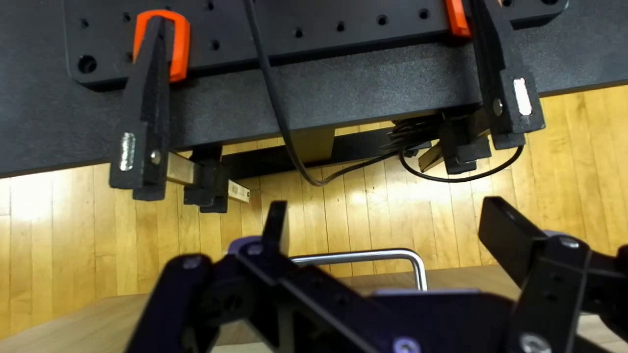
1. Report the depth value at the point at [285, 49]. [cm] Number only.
21.7
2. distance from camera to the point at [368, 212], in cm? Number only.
98.9
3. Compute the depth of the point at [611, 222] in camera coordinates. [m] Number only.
0.971
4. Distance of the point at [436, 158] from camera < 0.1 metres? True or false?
False.
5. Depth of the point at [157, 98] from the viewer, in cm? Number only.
19.7
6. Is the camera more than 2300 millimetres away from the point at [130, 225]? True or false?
False.
